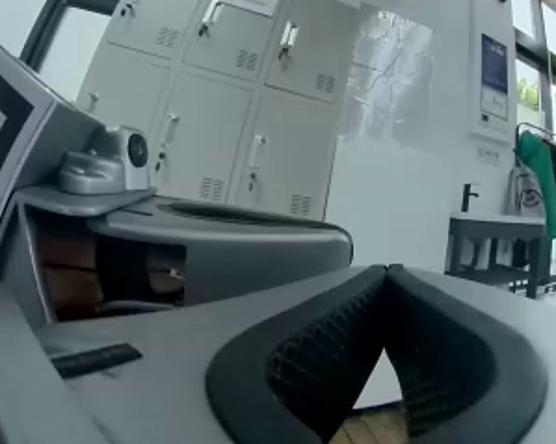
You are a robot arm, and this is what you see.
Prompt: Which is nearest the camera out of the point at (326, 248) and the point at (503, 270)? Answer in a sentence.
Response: When the point at (326, 248) and the point at (503, 270) are compared by distance to the camera, the closer is the point at (326, 248).

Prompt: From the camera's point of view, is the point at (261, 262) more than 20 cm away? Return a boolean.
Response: false

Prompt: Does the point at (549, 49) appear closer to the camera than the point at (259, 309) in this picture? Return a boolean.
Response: false

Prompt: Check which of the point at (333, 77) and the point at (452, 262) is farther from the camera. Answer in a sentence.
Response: Of the point at (333, 77) and the point at (452, 262), the one farther from the camera is the point at (452, 262).

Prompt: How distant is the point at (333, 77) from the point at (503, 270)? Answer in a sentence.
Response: A straight line from the point at (503, 270) to the point at (333, 77) would be 141.6 cm long.

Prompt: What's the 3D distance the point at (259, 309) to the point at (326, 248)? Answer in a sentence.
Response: The distance separating the point at (259, 309) and the point at (326, 248) is roughly 5.0 cm.

